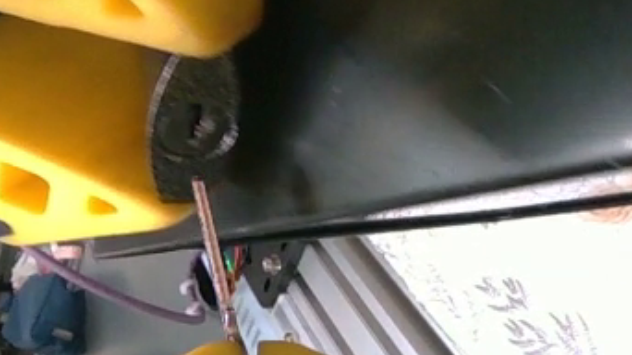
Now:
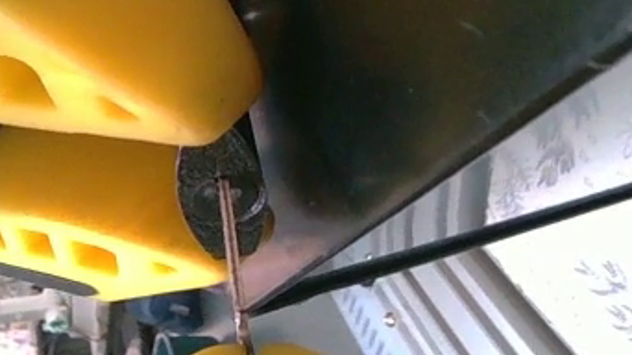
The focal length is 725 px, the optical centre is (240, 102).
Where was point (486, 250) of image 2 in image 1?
[389, 267]
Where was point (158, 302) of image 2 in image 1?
[42, 322]
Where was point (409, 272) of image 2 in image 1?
[311, 288]
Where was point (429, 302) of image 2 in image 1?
[327, 319]
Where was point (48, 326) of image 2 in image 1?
out of view
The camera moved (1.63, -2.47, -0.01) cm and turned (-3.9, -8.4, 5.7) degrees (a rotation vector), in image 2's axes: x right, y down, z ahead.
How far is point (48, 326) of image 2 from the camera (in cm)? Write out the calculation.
In image 1: out of view, so can't triangulate
Estimated depth ≈ 139.4 cm
